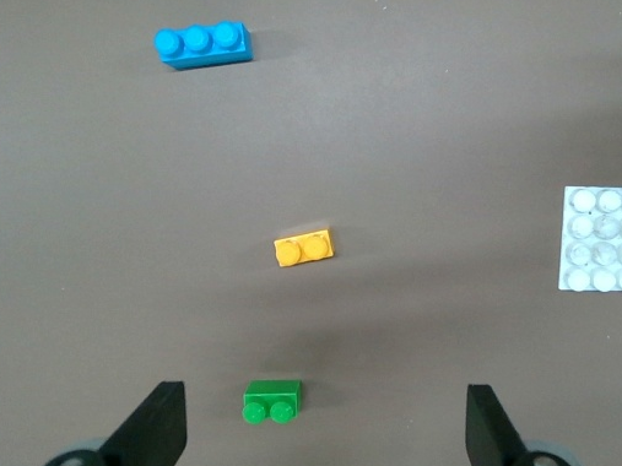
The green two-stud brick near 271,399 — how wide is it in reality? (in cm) About 4.6 cm, judging by the image.
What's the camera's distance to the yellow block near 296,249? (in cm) Around 53.6 cm.
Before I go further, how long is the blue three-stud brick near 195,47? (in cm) About 9.8 cm.
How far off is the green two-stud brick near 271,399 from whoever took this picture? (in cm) Around 56.3 cm.
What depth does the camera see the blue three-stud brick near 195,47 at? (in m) About 0.505 m.
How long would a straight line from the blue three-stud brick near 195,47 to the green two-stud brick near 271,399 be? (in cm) About 40.9 cm apart.
